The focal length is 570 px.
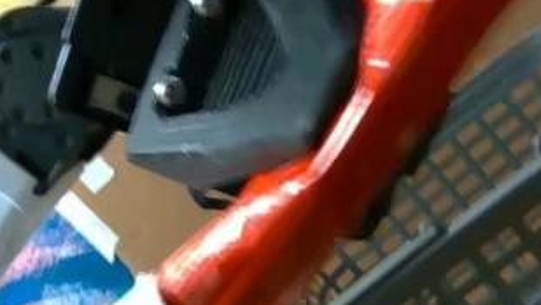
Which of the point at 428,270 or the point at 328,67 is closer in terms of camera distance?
the point at 328,67

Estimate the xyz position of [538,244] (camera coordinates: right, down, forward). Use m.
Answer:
(0.188, 0.066, 0.415)

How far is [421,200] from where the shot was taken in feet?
2.215

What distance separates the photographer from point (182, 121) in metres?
0.112

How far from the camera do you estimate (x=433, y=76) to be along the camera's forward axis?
68mm

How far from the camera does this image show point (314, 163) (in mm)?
75

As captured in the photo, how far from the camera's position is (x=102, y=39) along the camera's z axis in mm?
151

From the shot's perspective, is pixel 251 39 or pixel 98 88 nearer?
pixel 251 39

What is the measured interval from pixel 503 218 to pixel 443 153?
0.884 ft

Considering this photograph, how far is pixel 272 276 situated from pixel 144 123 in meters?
0.060

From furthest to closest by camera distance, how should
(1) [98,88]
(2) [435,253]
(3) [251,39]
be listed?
(2) [435,253]
(1) [98,88]
(3) [251,39]

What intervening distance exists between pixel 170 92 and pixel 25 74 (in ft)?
0.405

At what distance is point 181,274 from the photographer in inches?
3.53

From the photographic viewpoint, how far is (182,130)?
11.0cm

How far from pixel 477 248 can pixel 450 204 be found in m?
0.270

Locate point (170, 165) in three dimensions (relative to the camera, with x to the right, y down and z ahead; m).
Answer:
(-0.021, 0.003, 0.119)

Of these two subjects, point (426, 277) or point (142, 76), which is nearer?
point (142, 76)

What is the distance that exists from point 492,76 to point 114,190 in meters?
0.567

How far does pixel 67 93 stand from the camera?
15.2 centimetres

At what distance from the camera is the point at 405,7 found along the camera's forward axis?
66mm

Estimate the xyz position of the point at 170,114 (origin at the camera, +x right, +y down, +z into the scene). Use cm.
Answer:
(-2.2, -0.8, 12.4)

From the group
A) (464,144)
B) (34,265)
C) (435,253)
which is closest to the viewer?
(435,253)

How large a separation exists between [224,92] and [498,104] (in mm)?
612
